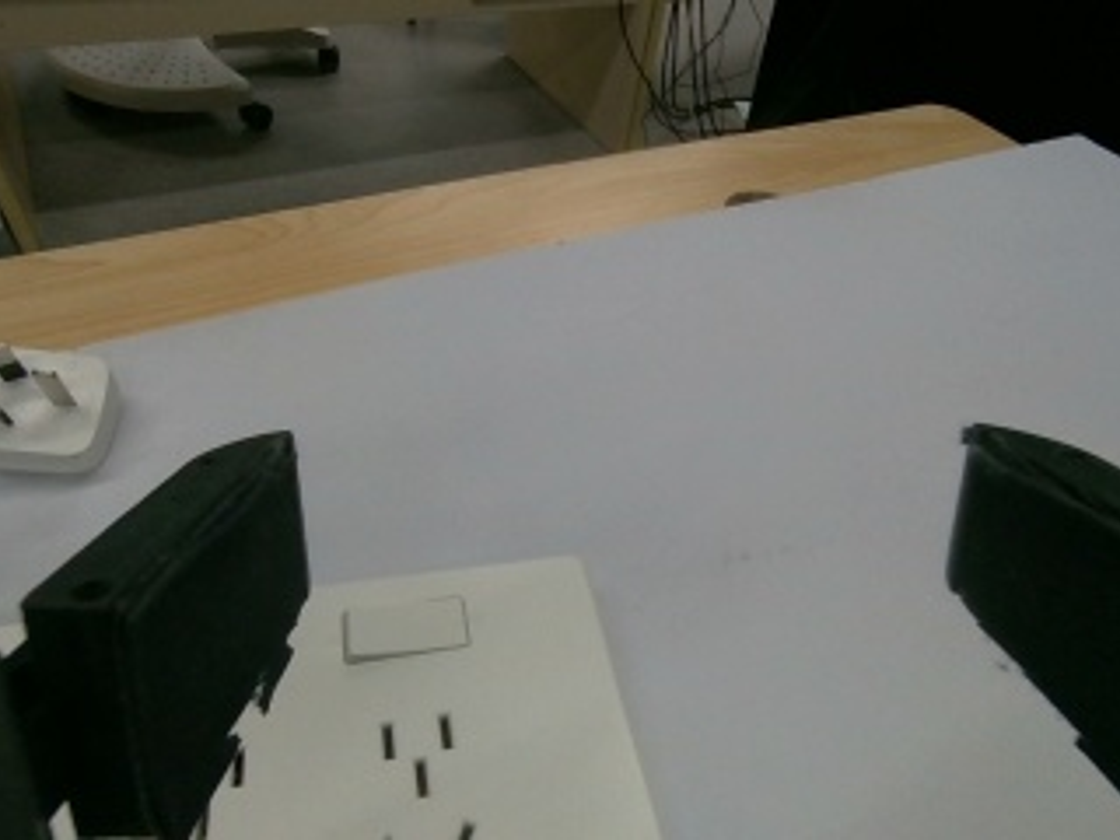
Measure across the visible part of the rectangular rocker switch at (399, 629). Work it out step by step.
Physical span ≈ 2.9 cm
Endpoints: (345, 637), (466, 620)
Span in the image = √((466 - 345)² + (637 - 620)²) = 122 px
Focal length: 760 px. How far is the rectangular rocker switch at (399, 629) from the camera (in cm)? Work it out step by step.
Distance from the camera = focal length · physical span / span in the image = 760 · 2.9 / 122 = 18.1 cm
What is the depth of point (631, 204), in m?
0.424
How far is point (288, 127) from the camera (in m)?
1.649
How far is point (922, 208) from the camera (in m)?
0.416
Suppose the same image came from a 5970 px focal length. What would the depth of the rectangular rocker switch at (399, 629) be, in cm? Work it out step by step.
Distance from the camera = focal length · physical span / span in the image = 5970 · 2.9 / 122 = 141.9 cm
